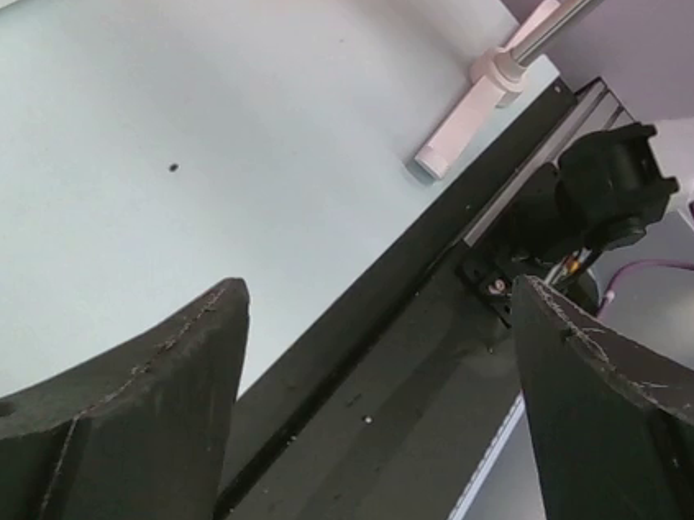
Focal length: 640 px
Prompt: distance from camera to the surface at (271, 504)? Give it in centimeters. Return JSON.
Response: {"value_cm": 39.2}

Prompt: distance from camera to the surface at (194, 371)? Give it in centimeters. Return JSON.
Response: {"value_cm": 11.1}

Prompt: distance from camera to the surface at (184, 443)? Give it in centimeters. Return JSON.
Response: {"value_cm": 10.6}

Prompt: distance from camera to the surface at (663, 158)? Give it in centimeters. Return JSON.
Response: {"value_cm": 46.2}

Prompt: distance from camera to the surface at (125, 478)? Give it in centimeters. Return JSON.
Response: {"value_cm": 8.4}

Prompt: distance from camera to the surface at (84, 407)? Give it in centimeters. Return JSON.
Response: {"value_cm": 7.9}

Prompt: Estimate the camera's range to the surface at (117, 89). Give it in centimeters. Return JSON.
Response: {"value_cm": 44.1}

Prompt: Determine the distance from the surface at (117, 89) to the surface at (194, 371). Give it in centimeters. Return JSON.
Response: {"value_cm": 38.0}

